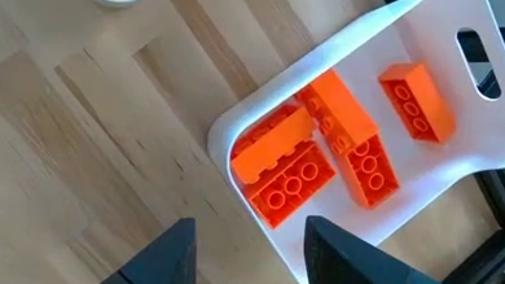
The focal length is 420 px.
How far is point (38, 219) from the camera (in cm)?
28.9
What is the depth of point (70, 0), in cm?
27.0
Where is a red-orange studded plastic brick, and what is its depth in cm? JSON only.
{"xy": [277, 134], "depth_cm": 28.9}
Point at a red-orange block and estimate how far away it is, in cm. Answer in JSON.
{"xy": [407, 82], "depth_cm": 30.9}
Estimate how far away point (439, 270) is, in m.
0.396
